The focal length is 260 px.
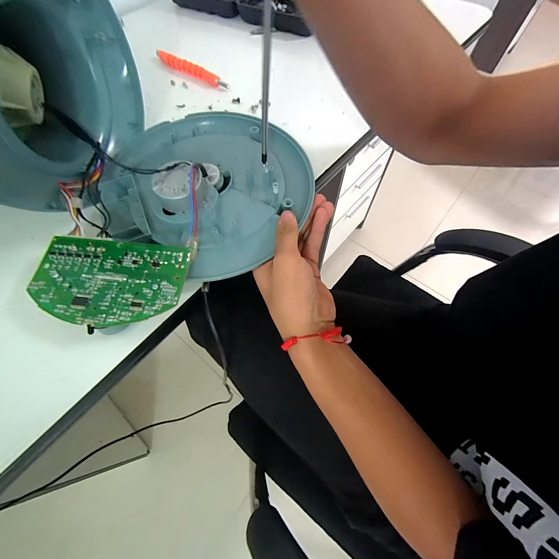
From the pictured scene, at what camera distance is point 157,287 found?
226mm

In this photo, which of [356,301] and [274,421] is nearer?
[274,421]

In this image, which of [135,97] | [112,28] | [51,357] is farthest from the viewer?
[135,97]

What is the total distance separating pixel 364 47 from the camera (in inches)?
8.09

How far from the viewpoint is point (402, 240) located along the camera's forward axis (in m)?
1.156

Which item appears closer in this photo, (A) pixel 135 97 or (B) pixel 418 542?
(B) pixel 418 542

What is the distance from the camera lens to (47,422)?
216 millimetres

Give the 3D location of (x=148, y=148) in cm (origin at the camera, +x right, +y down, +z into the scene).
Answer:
(-16.5, -16.6, 32.2)

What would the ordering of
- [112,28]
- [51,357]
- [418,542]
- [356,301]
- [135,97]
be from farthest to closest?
1. [356,301]
2. [135,97]
3. [112,28]
4. [51,357]
5. [418,542]

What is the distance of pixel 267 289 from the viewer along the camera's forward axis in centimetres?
23.9

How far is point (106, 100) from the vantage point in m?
0.324

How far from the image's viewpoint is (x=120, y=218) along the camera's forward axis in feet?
0.952

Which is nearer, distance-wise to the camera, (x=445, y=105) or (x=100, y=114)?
(x=445, y=105)

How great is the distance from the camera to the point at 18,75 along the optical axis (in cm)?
26.3

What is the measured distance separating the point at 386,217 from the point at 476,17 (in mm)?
682

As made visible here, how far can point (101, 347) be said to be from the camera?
24.4 centimetres

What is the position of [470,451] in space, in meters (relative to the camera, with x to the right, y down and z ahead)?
(0.197, 0.177, 0.264)

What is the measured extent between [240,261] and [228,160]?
0.452ft

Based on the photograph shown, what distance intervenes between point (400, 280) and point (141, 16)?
0.758 metres

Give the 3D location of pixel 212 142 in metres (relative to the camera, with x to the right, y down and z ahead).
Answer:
(-0.085, -0.175, 0.326)

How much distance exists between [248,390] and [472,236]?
42.3cm

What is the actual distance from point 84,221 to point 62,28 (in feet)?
0.696

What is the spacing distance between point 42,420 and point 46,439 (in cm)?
1.6
